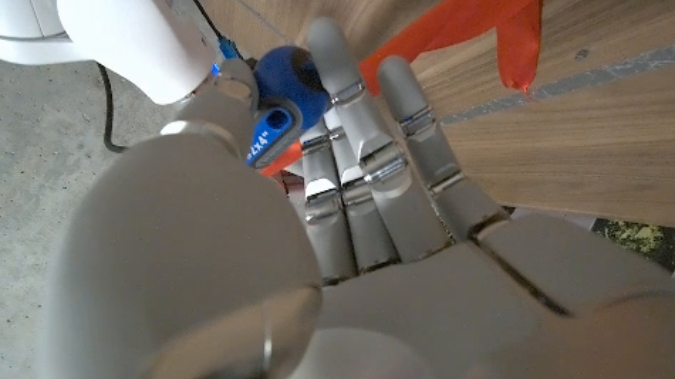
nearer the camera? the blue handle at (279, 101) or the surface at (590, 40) The blue handle at (279, 101) sits closer.
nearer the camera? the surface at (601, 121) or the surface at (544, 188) The surface at (601, 121) sits closer.
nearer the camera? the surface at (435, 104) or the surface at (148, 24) The surface at (148, 24) sits closer.
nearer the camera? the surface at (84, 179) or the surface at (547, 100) The surface at (547, 100) sits closer.
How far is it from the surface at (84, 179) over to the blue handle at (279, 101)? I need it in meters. roughly 0.813 m
